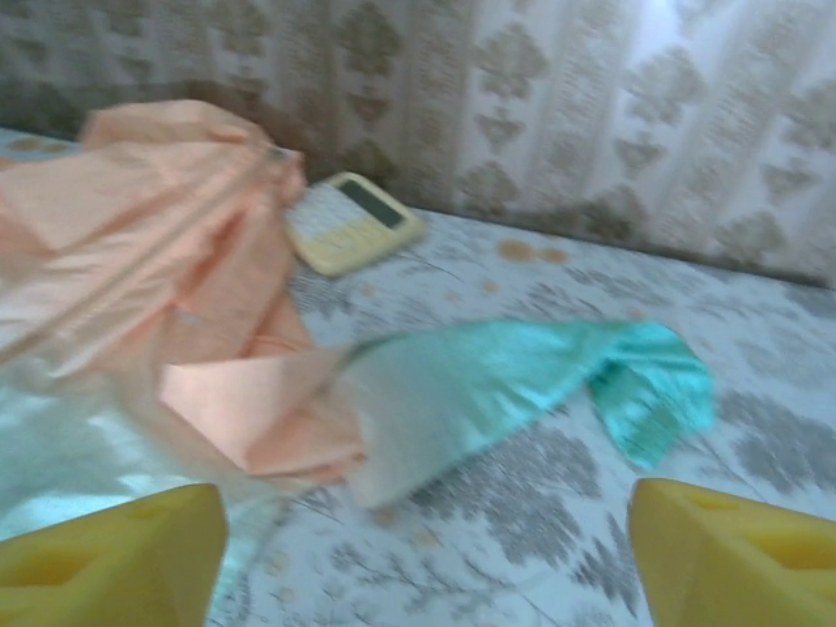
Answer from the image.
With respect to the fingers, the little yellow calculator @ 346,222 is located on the left.
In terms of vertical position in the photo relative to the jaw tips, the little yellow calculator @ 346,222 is further up.
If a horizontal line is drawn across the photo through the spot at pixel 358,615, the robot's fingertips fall above it.
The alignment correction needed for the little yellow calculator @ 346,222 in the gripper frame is 0.07 m left and 0.06 m down.
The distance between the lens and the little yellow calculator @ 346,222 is 0.51 m.
